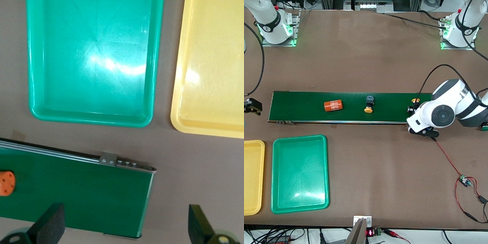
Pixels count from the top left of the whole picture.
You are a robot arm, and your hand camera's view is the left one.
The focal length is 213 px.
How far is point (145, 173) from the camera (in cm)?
42.2
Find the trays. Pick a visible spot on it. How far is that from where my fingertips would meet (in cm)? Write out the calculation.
Where the fingertips would meet: at (128, 209), depth ~ 16.4 cm
Trays: at (94, 57), depth ~ 43.3 cm
Forward = object depth - fingertip depth = 43.3 - 16.4 = 26.9 cm
Right of the fingertips ~ -8.7 cm
Down from the fingertips ~ -21.3 cm
Distance = sqrt(forward**2 + right**2 + down**2) = sqrt(26.9**2 + (-8.7)**2 + (-21.3)**2) = 35.4 cm
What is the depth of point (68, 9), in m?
0.412
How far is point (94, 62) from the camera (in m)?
0.435
